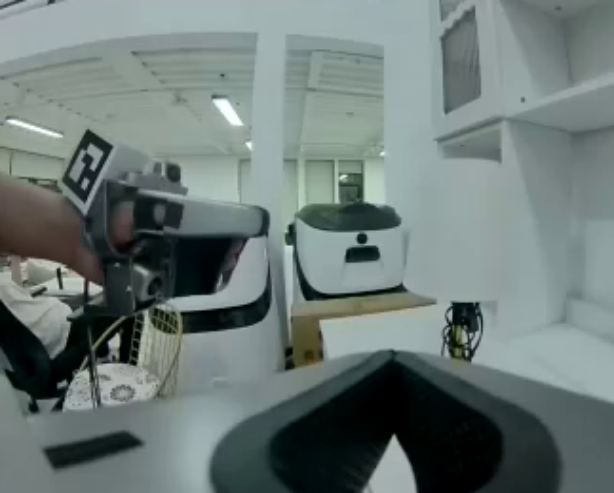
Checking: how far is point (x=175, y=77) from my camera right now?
2.96 m

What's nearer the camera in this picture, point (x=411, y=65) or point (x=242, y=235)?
point (x=242, y=235)

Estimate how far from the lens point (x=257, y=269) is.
1.33 m

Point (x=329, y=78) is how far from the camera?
2.72 m

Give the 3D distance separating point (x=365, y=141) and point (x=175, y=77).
2.45 m

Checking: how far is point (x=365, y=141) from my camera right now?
3.70 m

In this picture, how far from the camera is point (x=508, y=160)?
0.46 m

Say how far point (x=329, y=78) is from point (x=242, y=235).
3.02 m

